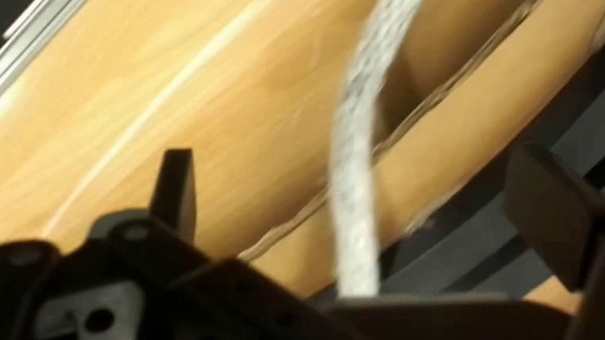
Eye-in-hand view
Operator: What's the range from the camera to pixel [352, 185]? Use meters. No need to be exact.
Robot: Approximately 0.25 m.
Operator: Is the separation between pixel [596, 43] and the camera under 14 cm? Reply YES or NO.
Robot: NO.
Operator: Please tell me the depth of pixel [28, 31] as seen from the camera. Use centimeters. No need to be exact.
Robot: Approximately 28 cm.
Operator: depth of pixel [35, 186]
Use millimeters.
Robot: Approximately 308 mm.
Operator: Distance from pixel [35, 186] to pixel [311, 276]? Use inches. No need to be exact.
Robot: Approximately 6 in.
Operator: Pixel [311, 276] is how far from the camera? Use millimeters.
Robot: Approximately 296 mm.
